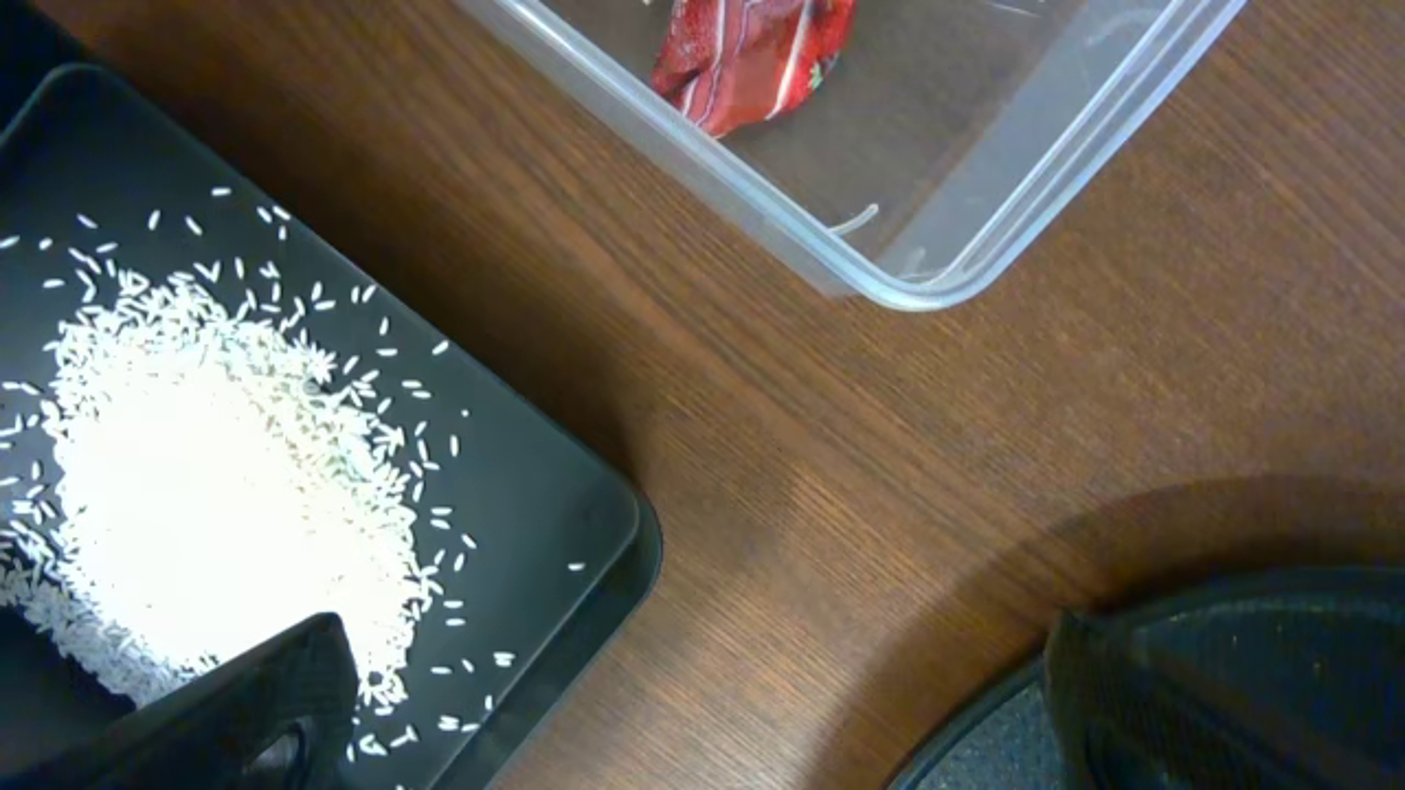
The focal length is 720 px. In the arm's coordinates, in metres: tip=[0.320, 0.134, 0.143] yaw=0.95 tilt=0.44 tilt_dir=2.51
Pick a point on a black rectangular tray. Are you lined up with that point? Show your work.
Black rectangular tray: at (99, 161)
Going straight down, the gripper lands at: (701, 486)
Gap right in the picture ≈ -0.202 m
Gap up in the picture ≈ 0.107 m
Picture right, in the arm's axes = (cos(yaw), sin(yaw)) = (cos(0.95), sin(0.95)) = (0.582, 0.813)
Picture up, in the arm's axes = (-sin(yaw), cos(yaw)) = (-0.813, 0.582)
Move = gap right × picture right + gap up × picture up = -0.202 × (0.582, 0.813) + 0.107 × (-0.813, 0.582) = (-0.205, -0.102) m
Target = tip + move = (0.320, 0.134) + (-0.205, -0.102) = (0.115, 0.032) m
Length of the move = √((-0.205)² + (-0.102)²) = 0.229 m
Lined up (within 0.02 m)? 0.229 ≥ 0.02, so no
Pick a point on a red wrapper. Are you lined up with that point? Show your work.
Red wrapper: at (749, 53)
Going straight down, the gripper lands at: (701, 486)
Gap right in the picture ≈ 0.013 m
Gap up in the picture ≈ 0.136 m
Picture right, in the arm's axes = (cos(yaw), sin(yaw)) = (cos(0.95), sin(0.95)) = (0.582, 0.813)
Picture up, in the arm's axes = (-sin(yaw), cos(yaw)) = (-0.813, 0.582)
Move = gap right × picture right + gap up × picture up = 0.013 × (0.582, 0.813) + 0.136 × (-0.813, 0.582) = (-0.103, 0.090) m
Target = tip + move = (0.320, 0.134) + (-0.103, 0.090) = (0.217, 0.224) m
Length of the move = √((-0.103)² + 0.090²) = 0.137 m
Lined up (within 0.02 m)? 0.137 ≥ 0.02, so no
